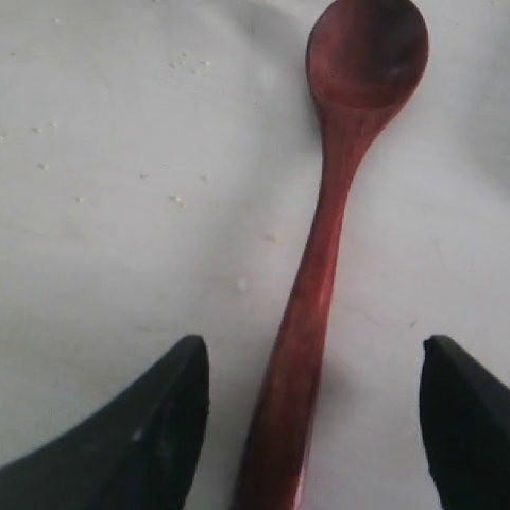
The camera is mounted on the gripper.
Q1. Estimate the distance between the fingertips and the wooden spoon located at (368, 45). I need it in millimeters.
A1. 125 millimeters.

